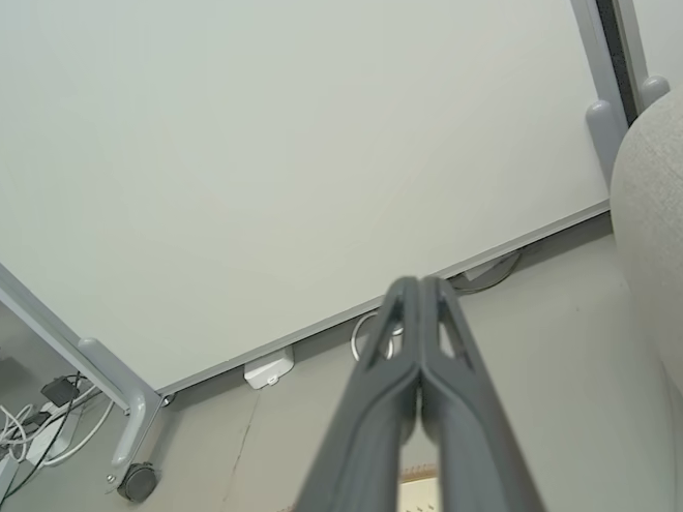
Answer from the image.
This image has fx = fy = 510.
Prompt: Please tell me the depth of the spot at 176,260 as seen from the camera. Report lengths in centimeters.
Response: 88.6

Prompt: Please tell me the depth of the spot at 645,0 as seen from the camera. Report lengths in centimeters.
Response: 60.5

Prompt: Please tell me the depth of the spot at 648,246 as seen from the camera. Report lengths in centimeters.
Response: 36.2

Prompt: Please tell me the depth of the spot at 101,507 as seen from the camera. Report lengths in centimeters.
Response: 99.2

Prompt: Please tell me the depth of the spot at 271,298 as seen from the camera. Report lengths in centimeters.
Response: 91.4

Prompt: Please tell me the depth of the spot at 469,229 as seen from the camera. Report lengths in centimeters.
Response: 80.7

